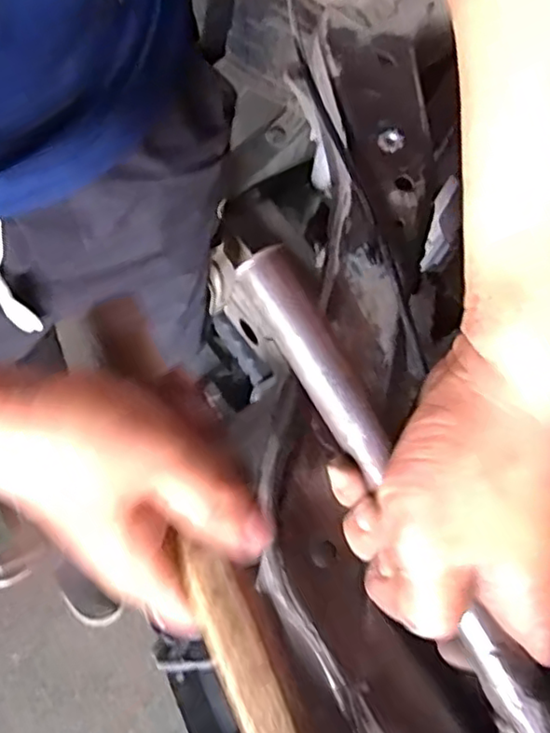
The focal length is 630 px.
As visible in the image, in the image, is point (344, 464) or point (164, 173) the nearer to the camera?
point (344, 464)

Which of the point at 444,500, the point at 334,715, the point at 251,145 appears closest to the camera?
the point at 444,500

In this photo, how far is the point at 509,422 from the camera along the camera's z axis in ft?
0.70

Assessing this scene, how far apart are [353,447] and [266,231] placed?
52.4 cm

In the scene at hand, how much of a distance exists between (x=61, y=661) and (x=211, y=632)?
94.5 centimetres

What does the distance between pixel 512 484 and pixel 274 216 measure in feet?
1.92

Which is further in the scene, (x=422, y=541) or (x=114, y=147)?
(x=114, y=147)

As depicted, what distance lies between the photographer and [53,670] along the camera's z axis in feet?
3.44

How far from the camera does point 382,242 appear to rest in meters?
0.35

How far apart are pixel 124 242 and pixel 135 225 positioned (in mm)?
20

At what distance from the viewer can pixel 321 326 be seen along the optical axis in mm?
257

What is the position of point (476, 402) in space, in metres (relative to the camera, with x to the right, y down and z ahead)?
(0.069, 0.013, 0.220)

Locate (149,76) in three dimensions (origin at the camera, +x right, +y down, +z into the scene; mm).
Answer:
(-84, -195, 430)

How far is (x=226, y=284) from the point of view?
693mm

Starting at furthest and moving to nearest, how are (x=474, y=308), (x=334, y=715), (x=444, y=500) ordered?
(x=334, y=715)
(x=474, y=308)
(x=444, y=500)

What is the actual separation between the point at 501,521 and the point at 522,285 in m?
0.08

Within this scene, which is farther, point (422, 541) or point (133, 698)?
point (133, 698)

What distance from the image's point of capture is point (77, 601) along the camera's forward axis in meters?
1.06

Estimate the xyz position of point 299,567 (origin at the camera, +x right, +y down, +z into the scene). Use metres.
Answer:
(0.012, 0.096, 0.301)

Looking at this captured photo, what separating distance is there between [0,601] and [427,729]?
999mm

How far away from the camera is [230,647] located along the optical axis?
0.26 m

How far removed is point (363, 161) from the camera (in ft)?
1.24

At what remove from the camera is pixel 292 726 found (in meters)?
0.24
